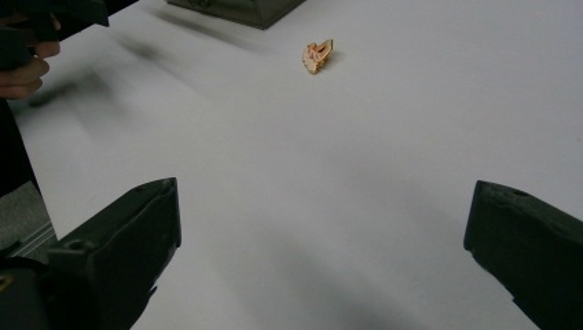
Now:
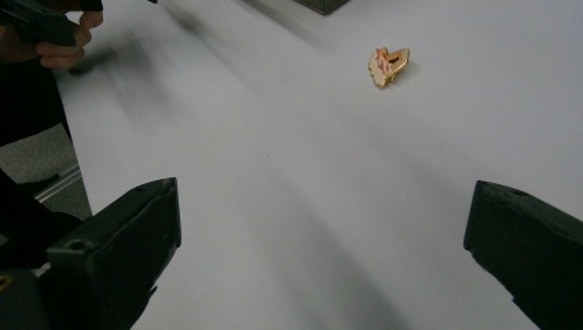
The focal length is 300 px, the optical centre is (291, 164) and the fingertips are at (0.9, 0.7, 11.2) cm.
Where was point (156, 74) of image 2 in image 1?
[115, 96]
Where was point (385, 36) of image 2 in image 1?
[315, 36]
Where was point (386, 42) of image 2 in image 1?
[315, 39]
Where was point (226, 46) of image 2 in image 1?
[178, 64]
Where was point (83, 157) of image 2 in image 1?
[44, 178]
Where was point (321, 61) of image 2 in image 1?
[262, 63]
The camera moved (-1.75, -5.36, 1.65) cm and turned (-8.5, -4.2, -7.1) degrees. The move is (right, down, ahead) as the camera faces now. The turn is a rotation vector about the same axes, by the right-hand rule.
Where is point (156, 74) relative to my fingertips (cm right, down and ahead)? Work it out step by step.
In image 1: (115, 96)
Lens distortion: small
Without the rotation = (115, 96) rotated by (8.5, 4.2, 7.1) degrees = (148, 30)
Disparity in y = 30 - 74 = -44 px
Pixels from centre = 30 - 164 = -134 px
Depth = (focal length * move down - pixels from centre * move ahead) / disparity = (300 * (-5.36) - (-134) * 1.65) / (-44) = (-1608 - (-221.1)) / (-44) = -1386.9 / (-44) = 31.5 cm
Right of the camera = (x - centre x) * depth / focal length = (156 - 291) * 31.5 / 300 = -14.2 cm
Down from the camera = (y - centre y) * depth / focal length = (74 - 164) * 31.5 / 300 = -9.4 cm
From the fingertips = (right, down, depth) - fingertips = (-14.2, -9.4, 31.5) - (0.9, 0.7, 11.2) = (-15.1, -10.1, 20.3) cm
Would the fingertips close on that exact spot? no
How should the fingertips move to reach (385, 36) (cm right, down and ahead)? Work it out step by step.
In image 1: (315, 36)
Lens distortion: small
Without the rotation = (315, 36) rotated by (8.5, 4.2, 7.1) degrees = (360, -16)
Disparity in y = -16 - 36 = -52 px
Pixels from centre = -16 - 164 = -180 px
Depth = (focal length * move down - pixels from centre * move ahead) / disparity = (300 * (-5.36) - (-180) * 1.65) / (-52) = (-1608 - (-297)) / (-52) = -1311 / (-52) = 25.2 cm
Right of the camera ~ 8.0 cm
Down from the camera ~ -10.9 cm
From the fingertips = (right, down, depth) - fingertips = (8.0, -10.9, 25.2) - (0.9, 0.7, 11.2) = (7.1, -11.6, 14.0) cm
Would the fingertips close on that exact spot? no
